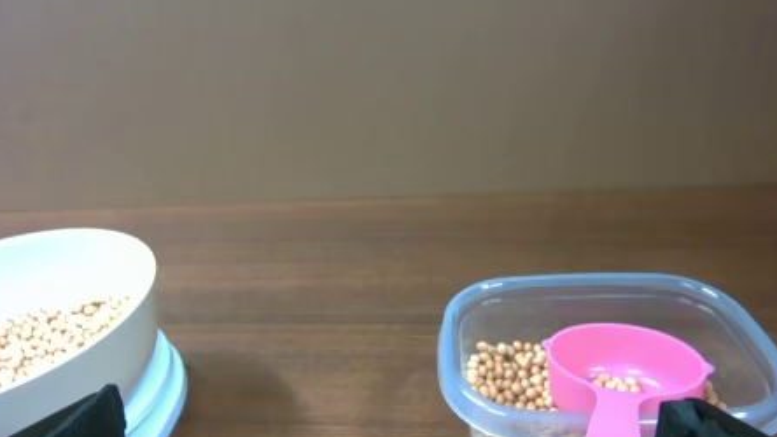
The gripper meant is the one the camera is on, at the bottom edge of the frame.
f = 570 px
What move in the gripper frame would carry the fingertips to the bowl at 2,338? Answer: 0.245 m to the left / 0.141 m down / 0.210 m forward
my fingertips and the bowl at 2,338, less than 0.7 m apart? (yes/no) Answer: yes
